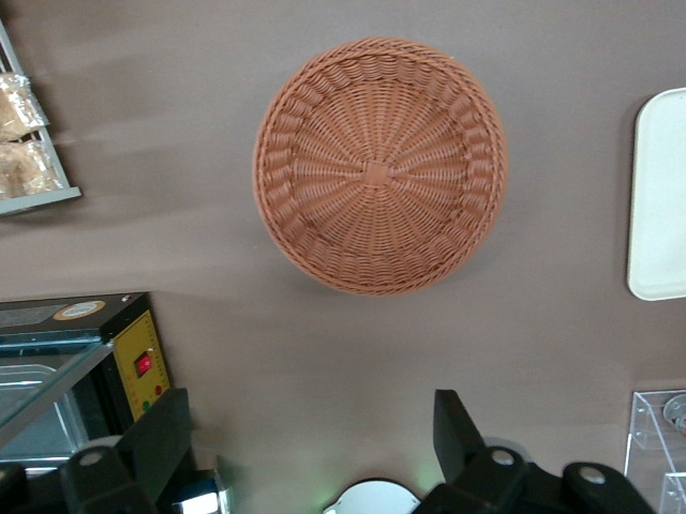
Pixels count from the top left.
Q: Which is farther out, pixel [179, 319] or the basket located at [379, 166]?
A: pixel [179, 319]
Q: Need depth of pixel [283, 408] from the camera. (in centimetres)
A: about 65.5 centimetres
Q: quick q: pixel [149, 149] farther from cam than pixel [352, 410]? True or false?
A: false
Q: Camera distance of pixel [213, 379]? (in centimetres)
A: about 64.6 centimetres
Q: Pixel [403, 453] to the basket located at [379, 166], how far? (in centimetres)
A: about 45.7 centimetres
